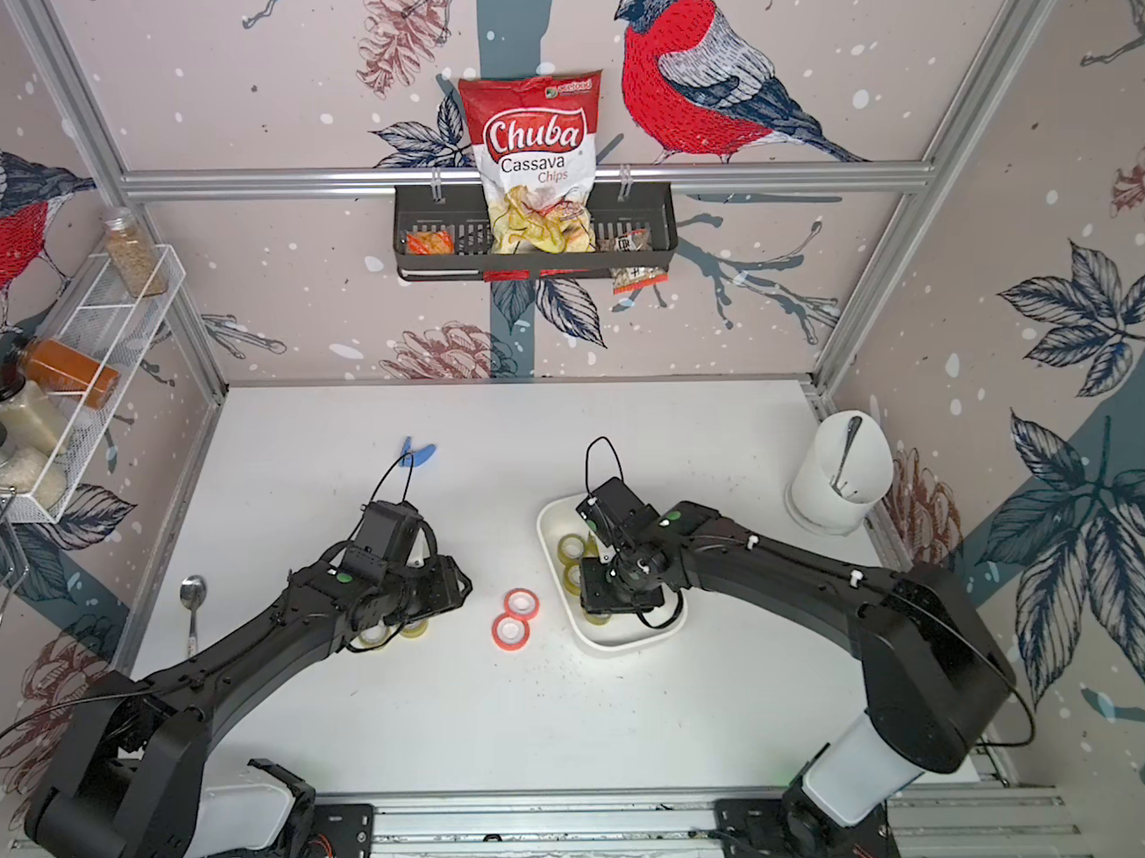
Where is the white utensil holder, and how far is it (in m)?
(847, 467), 0.974 m
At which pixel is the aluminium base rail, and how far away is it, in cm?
(941, 837), 75.4 cm
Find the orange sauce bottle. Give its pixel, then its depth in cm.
(52, 366), 72.2 cm
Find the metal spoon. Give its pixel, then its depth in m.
(194, 592), 0.940 m
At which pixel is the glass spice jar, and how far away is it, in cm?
(134, 261), 86.5 cm
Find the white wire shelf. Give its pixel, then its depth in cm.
(81, 372), 73.3 cm
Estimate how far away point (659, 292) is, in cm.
115.7
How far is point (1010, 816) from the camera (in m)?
0.761
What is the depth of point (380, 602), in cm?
65.3
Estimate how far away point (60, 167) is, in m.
0.845
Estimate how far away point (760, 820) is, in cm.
74.7
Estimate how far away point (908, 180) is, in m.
0.938
